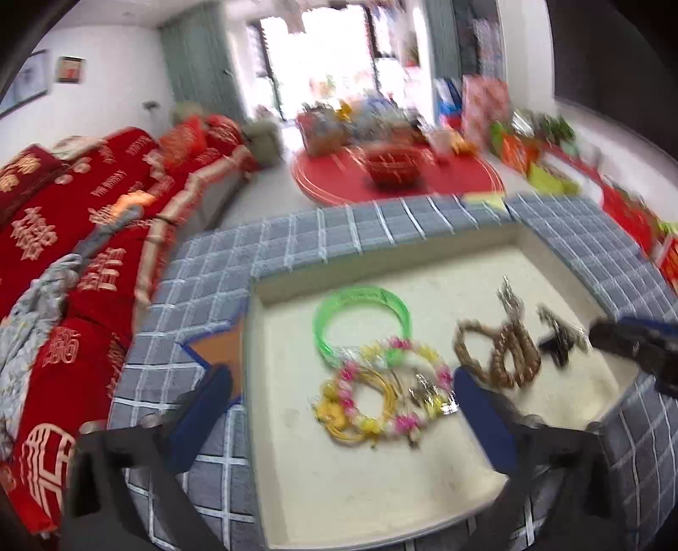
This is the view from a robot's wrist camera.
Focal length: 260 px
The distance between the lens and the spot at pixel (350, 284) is 239 millimetres.
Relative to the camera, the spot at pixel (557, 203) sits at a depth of 306 millimetres.
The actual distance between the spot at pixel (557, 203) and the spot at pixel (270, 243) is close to 454 millimetres.
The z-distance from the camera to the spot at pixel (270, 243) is 319 millimetres.
